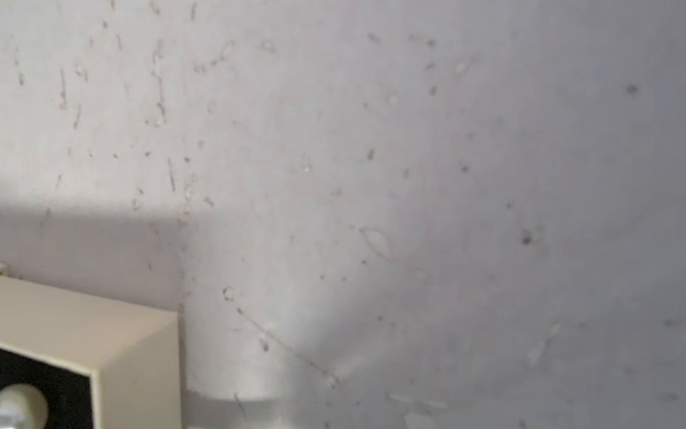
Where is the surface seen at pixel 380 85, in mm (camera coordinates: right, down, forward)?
(6, -22, 94)

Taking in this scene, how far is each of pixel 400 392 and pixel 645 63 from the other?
0.066 metres

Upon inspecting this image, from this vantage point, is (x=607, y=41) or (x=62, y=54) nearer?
(x=607, y=41)

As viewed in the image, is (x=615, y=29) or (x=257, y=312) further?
(x=257, y=312)

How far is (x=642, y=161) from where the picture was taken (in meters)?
0.087

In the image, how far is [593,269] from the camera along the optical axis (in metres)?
0.090

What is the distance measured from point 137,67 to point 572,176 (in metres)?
0.089

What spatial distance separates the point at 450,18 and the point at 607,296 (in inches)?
2.00

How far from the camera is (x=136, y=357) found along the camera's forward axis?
0.096 m

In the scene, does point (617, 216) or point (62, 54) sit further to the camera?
point (62, 54)

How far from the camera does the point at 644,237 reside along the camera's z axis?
88mm

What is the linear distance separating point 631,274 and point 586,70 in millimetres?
31

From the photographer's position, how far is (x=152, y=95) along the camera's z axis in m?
0.105

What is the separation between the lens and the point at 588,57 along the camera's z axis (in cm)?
8.6

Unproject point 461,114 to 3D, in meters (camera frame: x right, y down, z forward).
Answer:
(0.019, -0.016, 0.091)

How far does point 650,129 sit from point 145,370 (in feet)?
0.331

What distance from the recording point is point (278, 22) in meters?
0.096

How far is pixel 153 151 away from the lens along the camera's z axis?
10.7cm

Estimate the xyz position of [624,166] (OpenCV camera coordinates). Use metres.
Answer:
(0.042, -0.006, 0.087)

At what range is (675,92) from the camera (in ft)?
0.277

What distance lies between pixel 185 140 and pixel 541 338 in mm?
80
